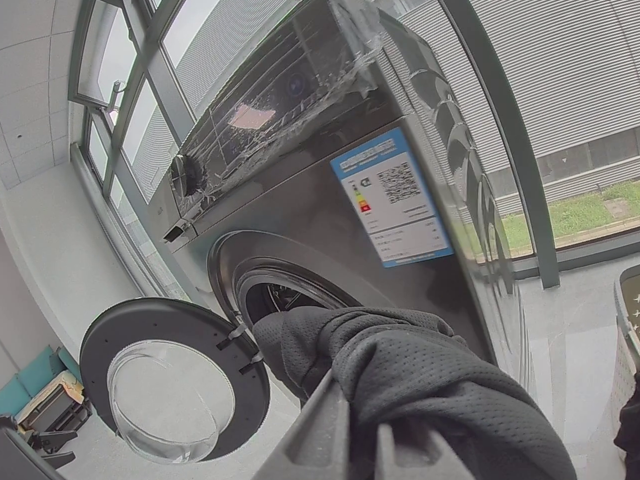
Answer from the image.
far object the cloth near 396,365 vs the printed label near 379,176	the printed label
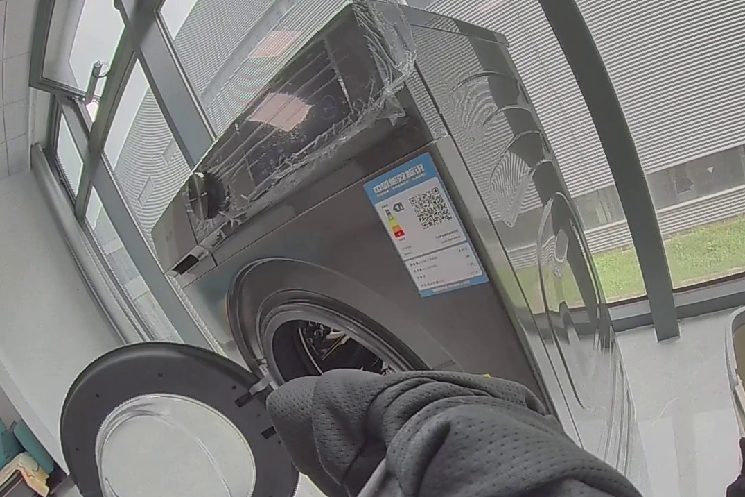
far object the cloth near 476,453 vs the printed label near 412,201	the printed label
